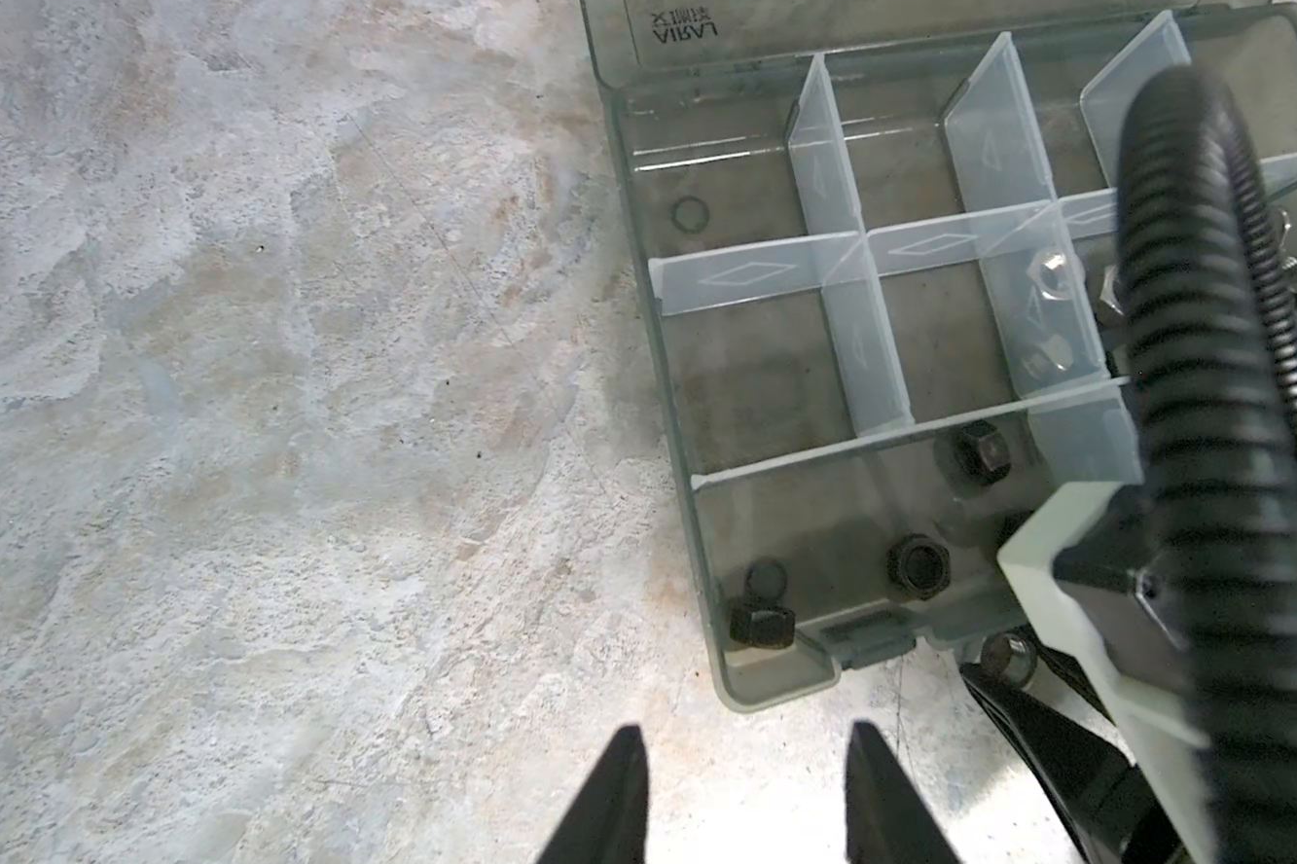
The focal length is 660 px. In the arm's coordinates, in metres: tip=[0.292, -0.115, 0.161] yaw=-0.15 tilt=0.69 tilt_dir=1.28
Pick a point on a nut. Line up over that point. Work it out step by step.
Nut: pixel (919, 558)
Spot straight below the gripper: (689, 623)
Offset right in the picture ≈ 0.087 m
Offset up in the picture ≈ 0.022 m
Picture right, in the arm's axes = (cos(yaw), sin(yaw)) = (cos(-0.15), sin(-0.15)) = (0.989, -0.149)
Picture up, in the arm's axes = (-sin(yaw), cos(yaw)) = (0.149, 0.989)
Move = offset right × picture right + offset up × picture up = 0.087 × (0.989, -0.149) + 0.022 × (0.149, 0.989) = (0.089, 0.009) m
Target = tip + move = (0.292, -0.115) + (0.089, 0.009) = (0.381, -0.106) m
Distance to move = √(0.089² + 0.009²) = 0.089 m
Already lined up (within 0.02 m)? 0.089 ≥ 0.02, so no
